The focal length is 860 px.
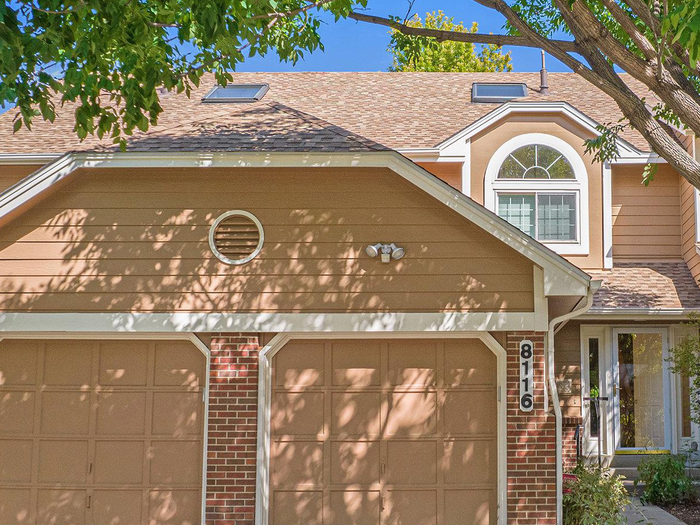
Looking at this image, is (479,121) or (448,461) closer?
(448,461)

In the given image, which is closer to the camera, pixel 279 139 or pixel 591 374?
pixel 279 139

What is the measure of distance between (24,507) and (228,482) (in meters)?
2.46

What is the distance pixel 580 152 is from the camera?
14.8 m

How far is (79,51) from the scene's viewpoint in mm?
6799

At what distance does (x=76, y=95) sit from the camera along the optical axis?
22.3 feet

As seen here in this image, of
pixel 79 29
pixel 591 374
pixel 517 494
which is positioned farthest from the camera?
pixel 591 374

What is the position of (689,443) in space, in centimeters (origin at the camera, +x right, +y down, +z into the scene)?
(546, 292, 1404)

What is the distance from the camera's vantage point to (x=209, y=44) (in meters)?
7.65

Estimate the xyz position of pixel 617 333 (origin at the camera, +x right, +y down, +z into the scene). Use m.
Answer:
(4.46, 1.19, 14.51)

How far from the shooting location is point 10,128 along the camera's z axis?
50.0 ft

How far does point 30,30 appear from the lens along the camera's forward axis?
6.52 meters

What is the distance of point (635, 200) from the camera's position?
15290mm

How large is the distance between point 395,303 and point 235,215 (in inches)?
85.4

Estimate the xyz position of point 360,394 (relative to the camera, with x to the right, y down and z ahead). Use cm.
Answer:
(12, 158, 1026)

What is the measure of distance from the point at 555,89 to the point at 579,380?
660cm

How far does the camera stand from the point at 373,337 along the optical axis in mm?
10292

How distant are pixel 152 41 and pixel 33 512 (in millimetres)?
5693

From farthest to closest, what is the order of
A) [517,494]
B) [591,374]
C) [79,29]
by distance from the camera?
[591,374] > [517,494] > [79,29]

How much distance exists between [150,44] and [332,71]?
11.5m

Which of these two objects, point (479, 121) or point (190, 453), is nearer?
point (190, 453)

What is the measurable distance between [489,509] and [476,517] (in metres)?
0.18

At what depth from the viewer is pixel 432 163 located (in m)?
14.9
